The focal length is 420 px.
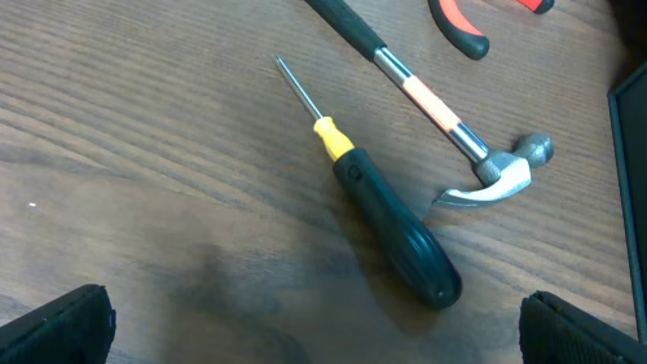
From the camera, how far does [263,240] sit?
0.605ft

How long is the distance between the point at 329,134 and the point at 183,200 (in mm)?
74

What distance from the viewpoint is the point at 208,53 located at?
0.23 m

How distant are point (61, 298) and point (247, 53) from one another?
6.82 inches

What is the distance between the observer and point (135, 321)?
0.17m

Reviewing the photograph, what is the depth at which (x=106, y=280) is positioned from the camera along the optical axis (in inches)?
6.71

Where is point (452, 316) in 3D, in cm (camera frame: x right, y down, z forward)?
(5.4, 5.6, 17.9)

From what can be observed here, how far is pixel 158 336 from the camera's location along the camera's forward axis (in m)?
0.16

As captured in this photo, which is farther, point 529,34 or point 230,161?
point 529,34

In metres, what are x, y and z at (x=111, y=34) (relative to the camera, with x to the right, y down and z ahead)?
(-0.116, -0.081, 0.224)

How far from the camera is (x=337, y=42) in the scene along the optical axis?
23.9 cm

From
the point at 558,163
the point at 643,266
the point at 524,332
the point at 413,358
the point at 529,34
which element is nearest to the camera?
the point at 524,332

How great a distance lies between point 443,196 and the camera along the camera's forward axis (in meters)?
0.20

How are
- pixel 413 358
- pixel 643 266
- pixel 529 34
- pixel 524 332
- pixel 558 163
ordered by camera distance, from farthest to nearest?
pixel 529 34, pixel 558 163, pixel 643 266, pixel 413 358, pixel 524 332

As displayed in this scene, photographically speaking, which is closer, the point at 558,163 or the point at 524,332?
the point at 524,332

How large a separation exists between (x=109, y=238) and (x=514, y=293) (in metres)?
0.18

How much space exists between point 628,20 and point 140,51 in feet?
1.01

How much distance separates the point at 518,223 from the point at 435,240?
0.05 meters

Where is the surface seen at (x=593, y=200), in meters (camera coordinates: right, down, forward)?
(0.135, 0.009, 0.211)

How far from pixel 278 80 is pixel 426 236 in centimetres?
11.2

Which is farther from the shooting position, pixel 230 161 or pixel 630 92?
pixel 630 92

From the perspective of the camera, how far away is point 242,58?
0.23 m

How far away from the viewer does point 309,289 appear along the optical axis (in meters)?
0.18
